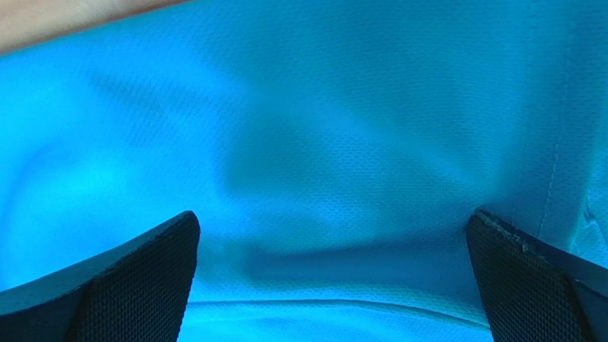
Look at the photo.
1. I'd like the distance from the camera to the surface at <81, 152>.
167 mm
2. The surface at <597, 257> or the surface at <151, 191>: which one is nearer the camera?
The surface at <597, 257>
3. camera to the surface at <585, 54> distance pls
110 mm
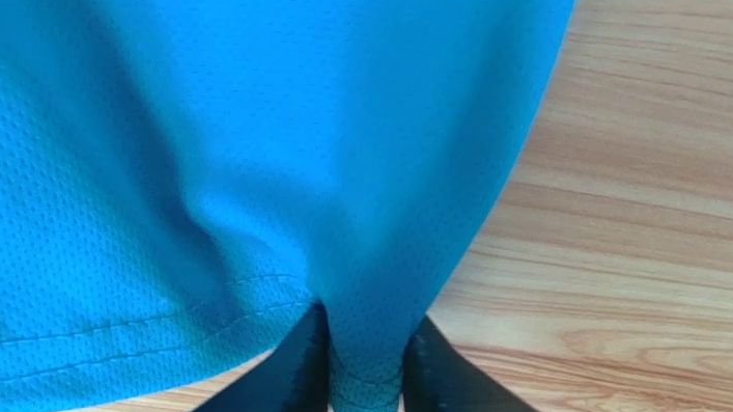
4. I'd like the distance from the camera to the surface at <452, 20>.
110 mm
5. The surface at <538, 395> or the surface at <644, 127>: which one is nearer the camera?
The surface at <644, 127>
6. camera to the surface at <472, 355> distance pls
160 mm
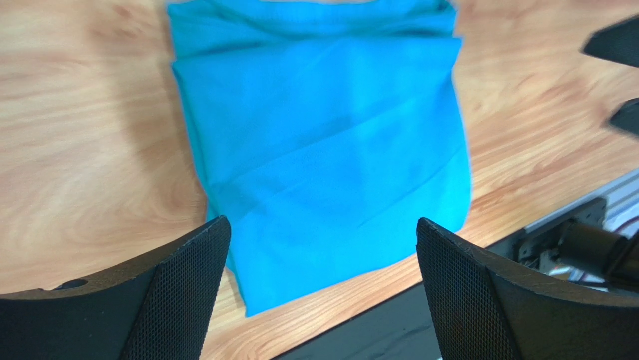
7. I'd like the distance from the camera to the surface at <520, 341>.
70 mm
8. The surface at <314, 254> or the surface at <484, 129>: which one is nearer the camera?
The surface at <314, 254>
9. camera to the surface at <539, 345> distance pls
64 mm
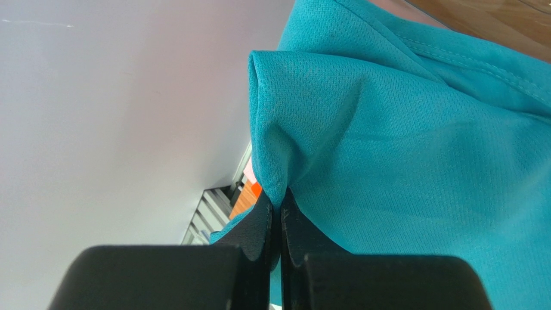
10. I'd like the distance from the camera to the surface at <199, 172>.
415 mm
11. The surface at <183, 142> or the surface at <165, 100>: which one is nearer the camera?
The surface at <165, 100>
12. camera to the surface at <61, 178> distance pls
282 mm
